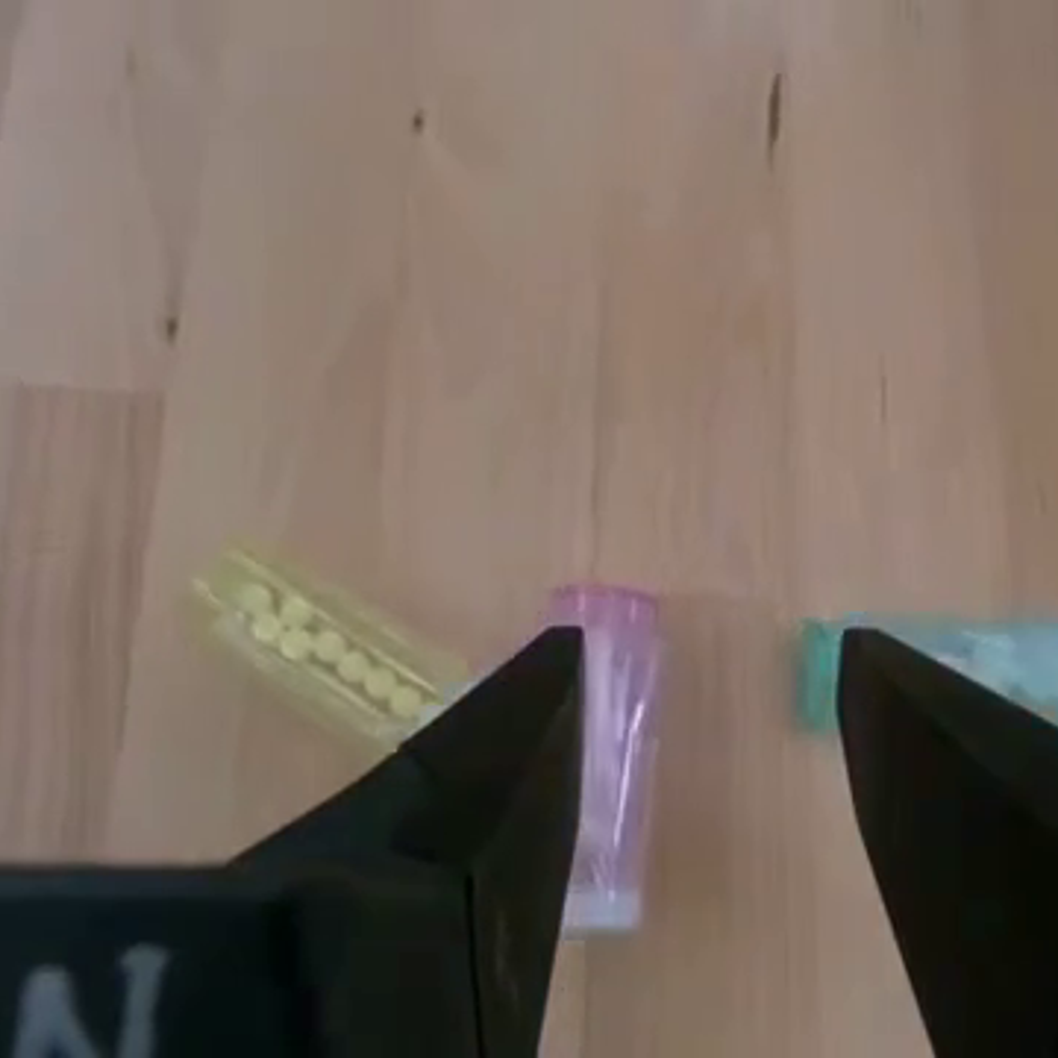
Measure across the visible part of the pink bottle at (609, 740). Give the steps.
Physical span ≈ 6.6 cm
Edge pixels: (601, 587), (621, 930)
Span in the image = √((621 - 601)² + (930 - 587)²) = 344 px
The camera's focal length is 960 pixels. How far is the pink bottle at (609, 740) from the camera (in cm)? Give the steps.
Depth = focal length × physical span / span in the image = 960 × 6.6 / 344 = 18.4 cm
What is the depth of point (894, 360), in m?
0.224
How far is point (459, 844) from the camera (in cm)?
6.4
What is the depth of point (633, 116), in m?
0.235
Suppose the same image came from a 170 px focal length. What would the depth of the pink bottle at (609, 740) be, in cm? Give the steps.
Depth = focal length × physical span / span in the image = 170 × 6.6 / 344 = 3.3 cm
